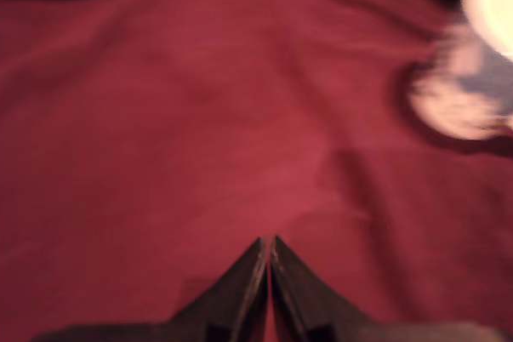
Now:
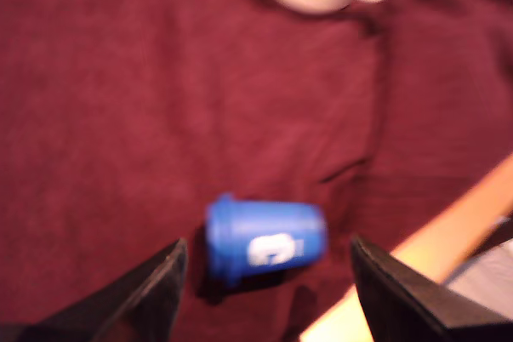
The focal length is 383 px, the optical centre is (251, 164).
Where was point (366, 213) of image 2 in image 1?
out of view
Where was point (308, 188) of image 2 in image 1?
out of view
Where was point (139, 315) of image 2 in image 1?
on the gripper
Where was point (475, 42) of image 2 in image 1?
out of view
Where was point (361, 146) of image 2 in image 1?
out of view
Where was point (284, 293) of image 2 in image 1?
out of view
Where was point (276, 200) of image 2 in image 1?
out of view
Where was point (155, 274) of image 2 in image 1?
on the gripper
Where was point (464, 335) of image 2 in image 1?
on the gripper
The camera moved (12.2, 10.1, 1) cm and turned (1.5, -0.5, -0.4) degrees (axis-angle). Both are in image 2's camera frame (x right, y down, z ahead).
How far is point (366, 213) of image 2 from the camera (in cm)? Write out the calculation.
Match in image 1: out of view, so can't triangulate
Depth ≈ 17.7 cm
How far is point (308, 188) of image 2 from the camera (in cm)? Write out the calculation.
Match in image 1: out of view, so can't triangulate
Depth ≈ 19.1 cm
